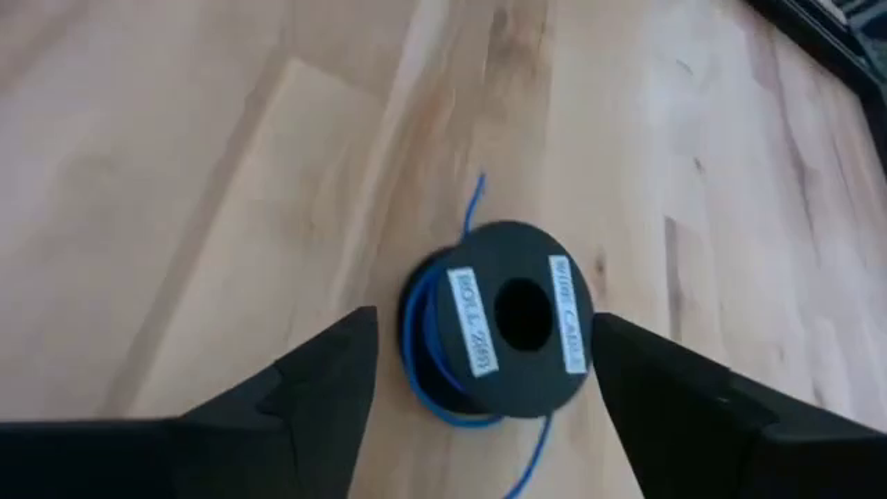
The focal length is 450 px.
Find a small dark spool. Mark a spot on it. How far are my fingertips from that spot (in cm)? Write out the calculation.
Where the fingertips would meet: at (489, 328), depth ≈ 10.9 cm
Small dark spool: at (506, 248), depth ≈ 15.6 cm
Ahead = object depth - fingertip depth = 15.6 - 10.9 = 4.7 cm
Right of the fingertips ≈ 1.1 cm
Down from the fingertips ≈ -1.9 cm
Distance = √(ahead² + right² + down²) = √(4.7² + 1.1² + (-1.9)²) = 5.2 cm
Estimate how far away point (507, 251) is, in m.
0.156
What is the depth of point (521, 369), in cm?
14.5
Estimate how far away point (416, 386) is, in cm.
16.0
